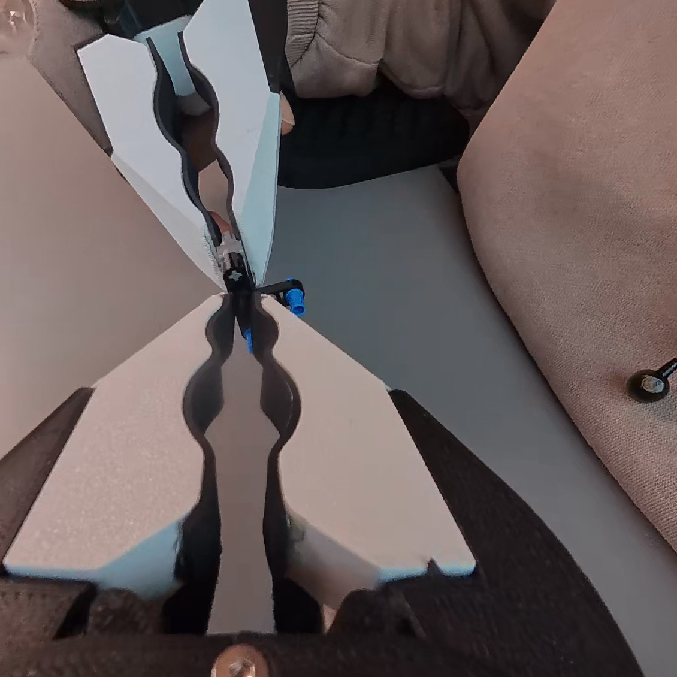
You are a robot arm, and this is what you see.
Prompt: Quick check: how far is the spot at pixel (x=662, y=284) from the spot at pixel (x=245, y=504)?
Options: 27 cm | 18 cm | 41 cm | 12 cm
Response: 18 cm

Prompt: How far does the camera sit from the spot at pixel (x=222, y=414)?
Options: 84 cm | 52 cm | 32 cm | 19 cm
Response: 19 cm

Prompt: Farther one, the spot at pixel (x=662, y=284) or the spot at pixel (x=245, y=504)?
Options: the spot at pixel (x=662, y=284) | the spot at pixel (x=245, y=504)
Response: the spot at pixel (x=662, y=284)

